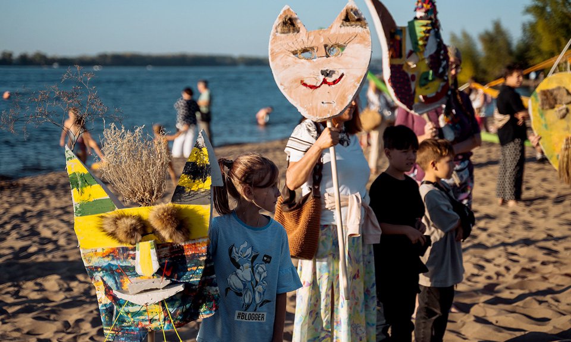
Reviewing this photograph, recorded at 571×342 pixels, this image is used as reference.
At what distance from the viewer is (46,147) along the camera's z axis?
16.6m

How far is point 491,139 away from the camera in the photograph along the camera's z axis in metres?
13.5

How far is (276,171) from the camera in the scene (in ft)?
6.92

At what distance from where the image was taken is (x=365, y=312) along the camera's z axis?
2938 mm

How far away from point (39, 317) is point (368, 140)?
9292 millimetres

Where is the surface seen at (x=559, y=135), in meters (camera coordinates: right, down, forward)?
(2.76, -0.35, 5.14)

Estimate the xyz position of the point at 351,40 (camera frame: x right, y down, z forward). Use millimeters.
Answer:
(329, -646, 2537)

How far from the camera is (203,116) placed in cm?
1214

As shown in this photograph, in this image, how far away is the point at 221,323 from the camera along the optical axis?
6.77 feet

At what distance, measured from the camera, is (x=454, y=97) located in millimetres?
3883

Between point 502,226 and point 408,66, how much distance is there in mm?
3707

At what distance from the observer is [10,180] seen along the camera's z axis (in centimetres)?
1051

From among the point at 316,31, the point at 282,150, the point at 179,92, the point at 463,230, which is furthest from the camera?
the point at 179,92

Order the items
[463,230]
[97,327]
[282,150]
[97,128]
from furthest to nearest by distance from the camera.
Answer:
[97,128] → [282,150] → [97,327] → [463,230]

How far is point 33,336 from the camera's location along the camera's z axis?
3742 millimetres

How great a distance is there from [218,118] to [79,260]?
82.5 feet

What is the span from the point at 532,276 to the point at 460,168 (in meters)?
1.62

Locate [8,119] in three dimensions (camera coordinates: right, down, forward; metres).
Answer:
(-0.99, -0.19, 1.83)

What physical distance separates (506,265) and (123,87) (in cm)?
5420

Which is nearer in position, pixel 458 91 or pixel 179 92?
pixel 458 91

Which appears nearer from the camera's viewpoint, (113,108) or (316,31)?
(113,108)

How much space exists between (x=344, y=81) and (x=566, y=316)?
2771mm

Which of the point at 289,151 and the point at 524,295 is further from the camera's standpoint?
the point at 524,295
